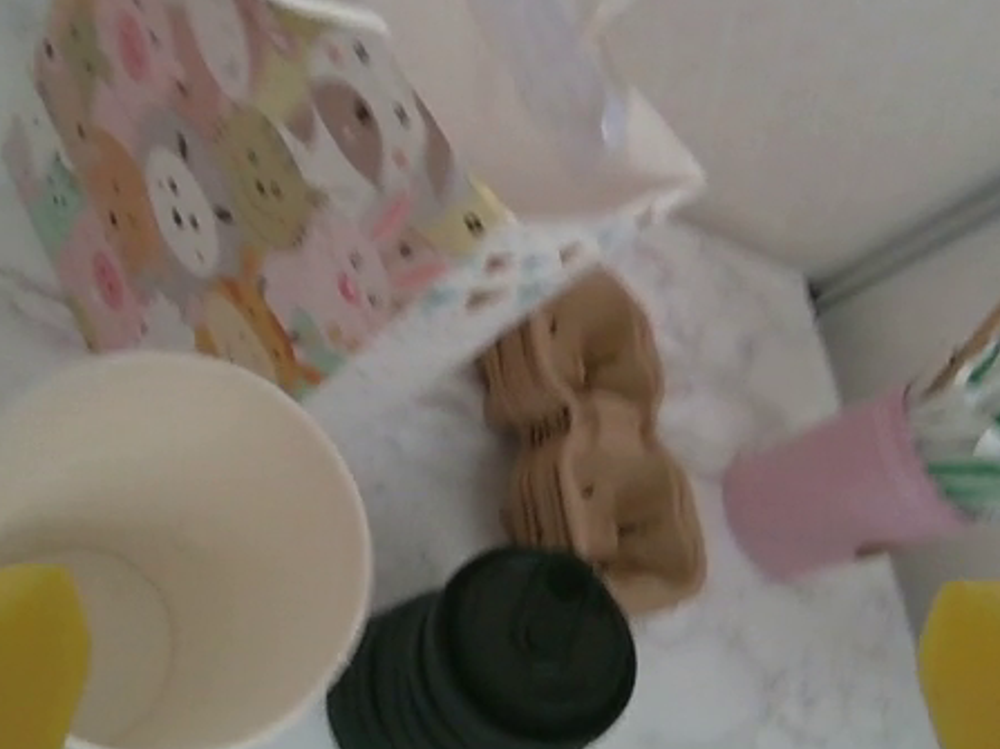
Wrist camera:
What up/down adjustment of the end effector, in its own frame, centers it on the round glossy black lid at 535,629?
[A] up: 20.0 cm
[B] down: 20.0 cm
B
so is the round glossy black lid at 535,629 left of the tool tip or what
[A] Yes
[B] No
B
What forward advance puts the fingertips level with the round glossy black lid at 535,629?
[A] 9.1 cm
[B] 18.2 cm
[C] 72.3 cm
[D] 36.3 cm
B
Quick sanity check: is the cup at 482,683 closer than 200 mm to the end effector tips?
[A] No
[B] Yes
A
